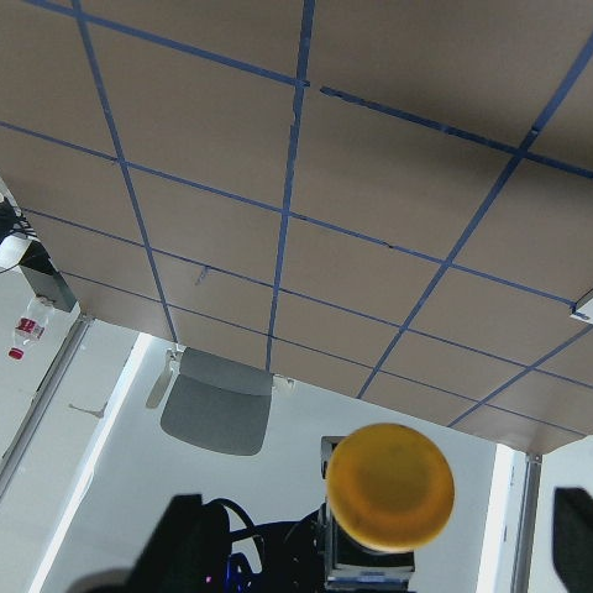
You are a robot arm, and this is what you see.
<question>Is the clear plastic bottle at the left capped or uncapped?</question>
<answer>The bottle is capped.</answer>
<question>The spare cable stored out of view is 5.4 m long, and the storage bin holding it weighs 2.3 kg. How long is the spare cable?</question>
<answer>The spare cable is 5.4 m long.</answer>
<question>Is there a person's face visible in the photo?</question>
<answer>No, there is no person's face in view.</answer>
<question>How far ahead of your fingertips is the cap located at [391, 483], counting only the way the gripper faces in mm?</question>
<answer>22</answer>
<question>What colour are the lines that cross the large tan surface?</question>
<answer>Dark blue</answer>
